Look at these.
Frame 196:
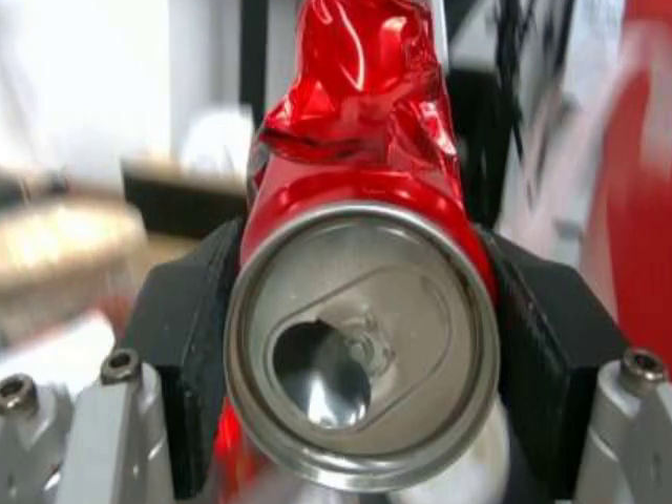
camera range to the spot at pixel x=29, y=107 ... 861mm
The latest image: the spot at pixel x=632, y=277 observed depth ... 237mm
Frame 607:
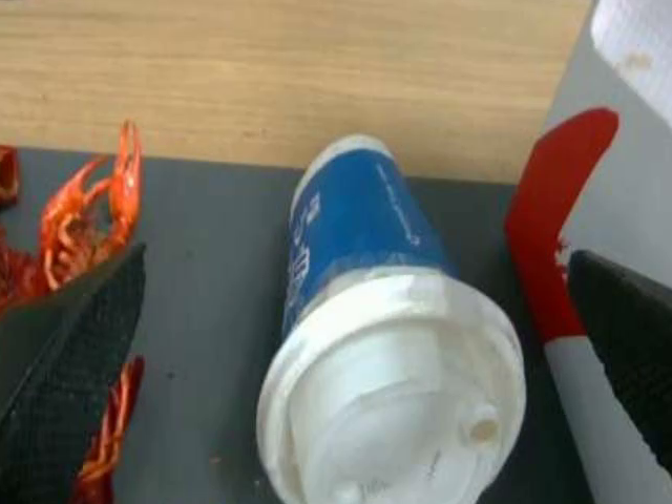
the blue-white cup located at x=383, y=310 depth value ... 147mm
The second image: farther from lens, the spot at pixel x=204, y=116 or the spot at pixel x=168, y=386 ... the spot at pixel x=204, y=116
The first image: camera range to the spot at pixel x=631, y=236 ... 240mm
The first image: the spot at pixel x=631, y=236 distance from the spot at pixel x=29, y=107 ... 931mm
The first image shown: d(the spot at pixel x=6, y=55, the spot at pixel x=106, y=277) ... 570mm
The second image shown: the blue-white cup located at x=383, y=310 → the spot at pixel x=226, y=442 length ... 102mm
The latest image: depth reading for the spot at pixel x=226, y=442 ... 214mm
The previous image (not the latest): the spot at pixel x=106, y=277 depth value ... 485mm
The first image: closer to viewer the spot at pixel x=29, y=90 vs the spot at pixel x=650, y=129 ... the spot at pixel x=650, y=129
